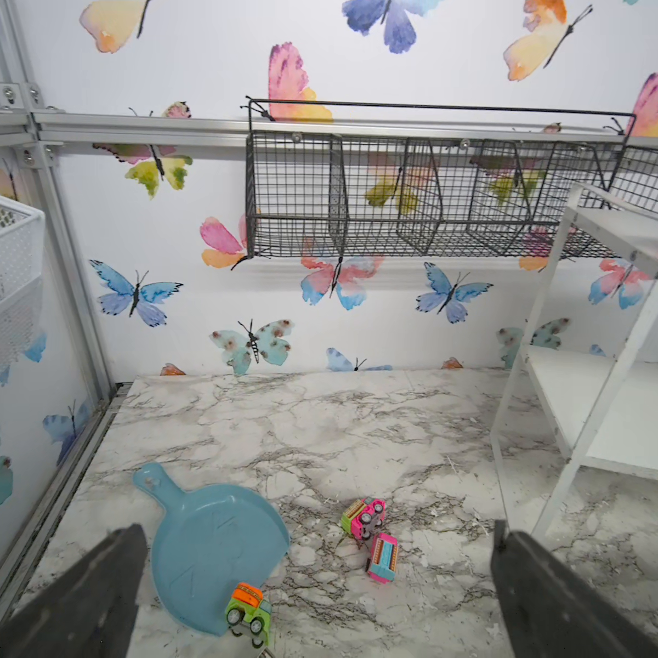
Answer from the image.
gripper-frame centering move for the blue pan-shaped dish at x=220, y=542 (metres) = left 0.107; down 0.297
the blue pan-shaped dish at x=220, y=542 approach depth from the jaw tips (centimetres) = 21.2
